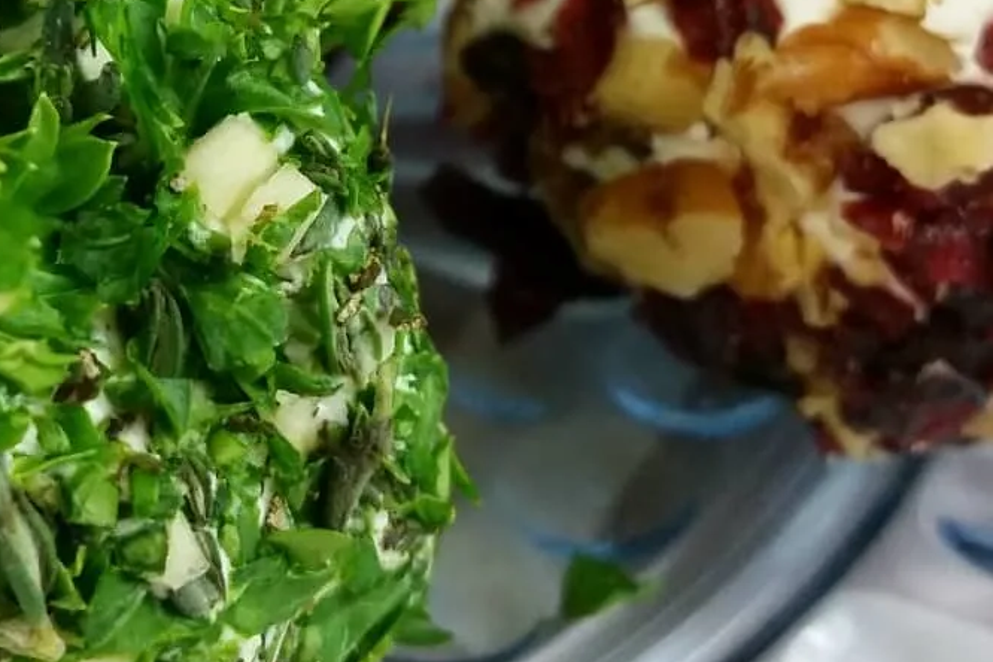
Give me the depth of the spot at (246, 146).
0.227 metres
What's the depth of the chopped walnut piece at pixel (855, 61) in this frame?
0.252 metres
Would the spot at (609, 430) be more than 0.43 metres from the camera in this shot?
No
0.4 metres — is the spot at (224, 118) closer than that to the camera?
Yes
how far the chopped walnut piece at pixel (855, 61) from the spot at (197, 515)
0.064 metres
